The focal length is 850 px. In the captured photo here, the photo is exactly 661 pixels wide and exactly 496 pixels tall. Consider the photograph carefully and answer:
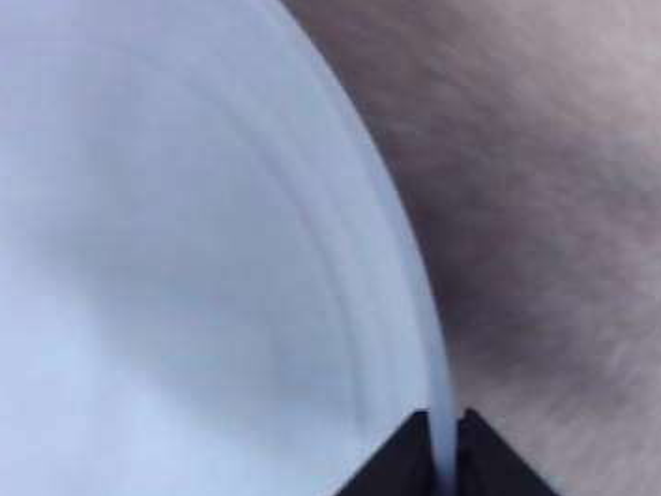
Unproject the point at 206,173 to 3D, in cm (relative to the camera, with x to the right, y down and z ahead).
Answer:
(-2.3, -1.4, 16.7)

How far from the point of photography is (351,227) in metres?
0.158

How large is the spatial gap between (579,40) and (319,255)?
0.212 feet

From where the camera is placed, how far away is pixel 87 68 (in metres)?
0.173

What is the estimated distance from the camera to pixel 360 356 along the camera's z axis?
16.0 centimetres

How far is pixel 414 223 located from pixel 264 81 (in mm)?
40

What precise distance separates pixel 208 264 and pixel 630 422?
88 millimetres

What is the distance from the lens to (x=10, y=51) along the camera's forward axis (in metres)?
0.177

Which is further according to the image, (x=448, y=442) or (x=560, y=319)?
(x=560, y=319)

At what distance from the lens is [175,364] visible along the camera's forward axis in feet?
0.577

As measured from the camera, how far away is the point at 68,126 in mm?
178

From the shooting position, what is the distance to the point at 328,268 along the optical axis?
0.161 meters

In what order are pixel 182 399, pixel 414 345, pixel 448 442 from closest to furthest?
pixel 448 442 → pixel 414 345 → pixel 182 399

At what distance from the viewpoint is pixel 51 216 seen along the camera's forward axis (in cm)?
18.4

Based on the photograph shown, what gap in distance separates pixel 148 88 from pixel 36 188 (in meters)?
0.035

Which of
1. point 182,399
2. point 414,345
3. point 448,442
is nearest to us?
point 448,442

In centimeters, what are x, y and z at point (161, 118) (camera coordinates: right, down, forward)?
(-3.2, -2.5, 16.9)

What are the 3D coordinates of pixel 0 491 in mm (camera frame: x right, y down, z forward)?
(-69, 52, 191)

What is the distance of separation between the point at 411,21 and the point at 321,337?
0.064 meters

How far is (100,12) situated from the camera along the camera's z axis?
16.8 cm

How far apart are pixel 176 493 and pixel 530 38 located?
0.114 meters

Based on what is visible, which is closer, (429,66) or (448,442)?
(448,442)
